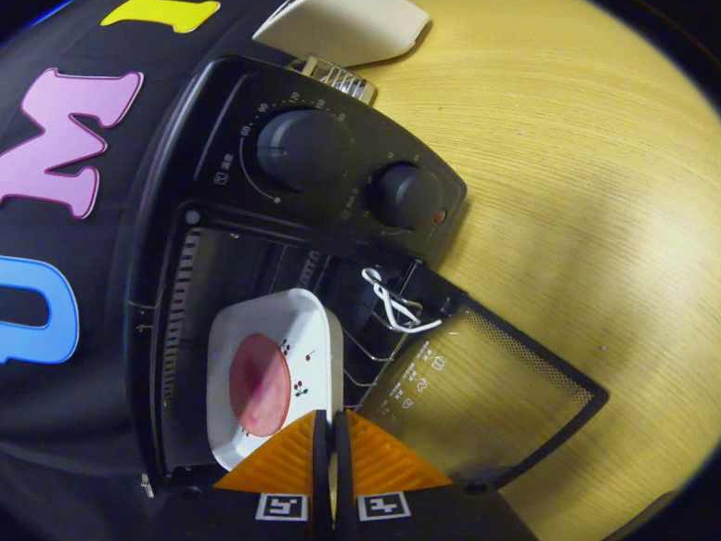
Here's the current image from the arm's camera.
What's the length of the vector from the rack seen at (373, 342) to the point at (438, 319) in metres? Roughly is fine. Answer: 0.06 m.
Is the point at (438, 319) less than 0.094 m from the camera? Return a boolean. Answer: False
Please tell me the depth of the point at (588, 278) as seen from the camera. Use metres. Roughly is fine. Answer: 0.14 m.
